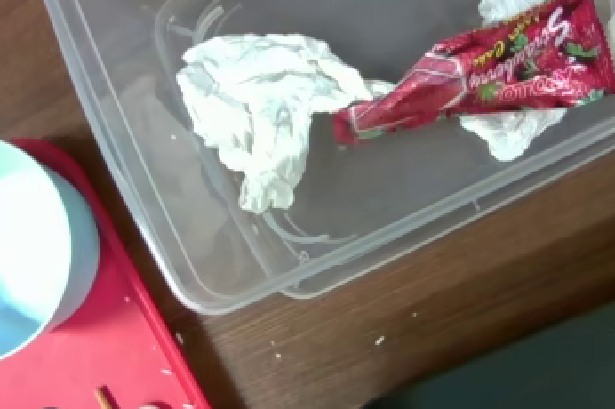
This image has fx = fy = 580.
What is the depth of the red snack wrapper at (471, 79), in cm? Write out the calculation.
True size ~ 13.2 cm
Opposite edges: (335, 125), (603, 36)
Apparent size = sqrt((603 - 335)**2 + (125 - 36)**2) = 282 px
Distance = focal length * true size / apparent size = 580 * 13.2 / 282 = 27.1 cm
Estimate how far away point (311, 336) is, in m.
0.316
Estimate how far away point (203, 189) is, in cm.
30.2
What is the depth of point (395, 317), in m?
0.309
